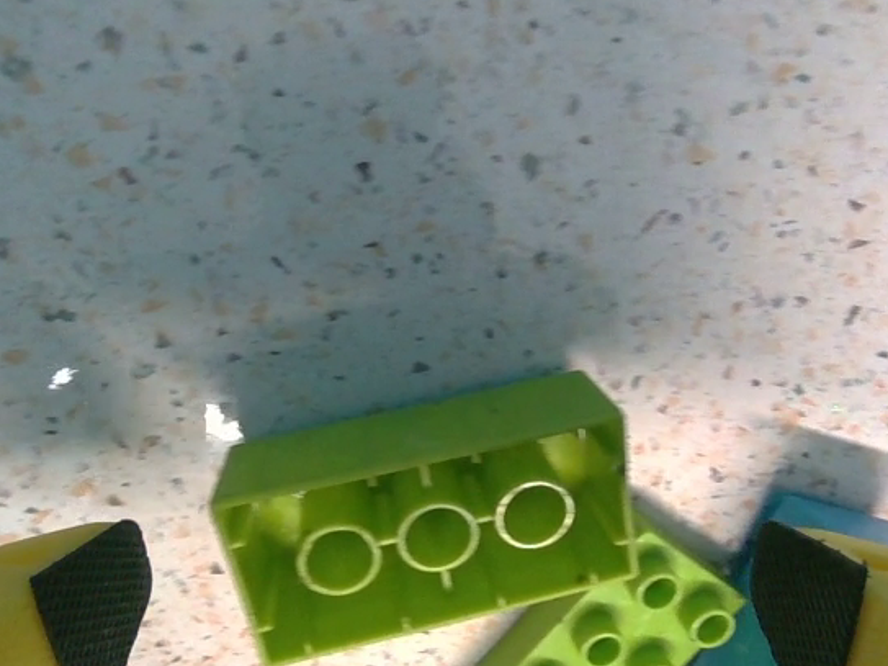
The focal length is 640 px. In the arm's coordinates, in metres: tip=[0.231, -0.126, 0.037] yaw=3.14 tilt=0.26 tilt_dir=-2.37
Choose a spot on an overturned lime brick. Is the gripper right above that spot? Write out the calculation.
Overturned lime brick: at (434, 521)
Spot straight below the gripper: (438, 519)
Error right in the picture ≈ -0.001 m
Error up in the picture ≈ -0.002 m
Picture right, in the arm's axes = (cos(yaw), sin(yaw)) = (cos(3.14), sin(3.14)) = (-1.000, 0.002)
Picture up, in the arm's axes = (-sin(yaw), cos(yaw)) = (-0.002, -1.000)
Move = error right × picture right + error up × picture up = -0.001 × (-1.000, 0.002) + (-0.002) × (-0.002, -1.000) = (0.001, 0.002) m
New position = tip + move = (0.231, -0.126) + (0.001, 0.002) = (0.232, -0.124) m
Distance to move = √(0.001² + 0.002²) = 0.002 m
Lined up (within 0.02 m)? 0.002 < 0.02, so yes
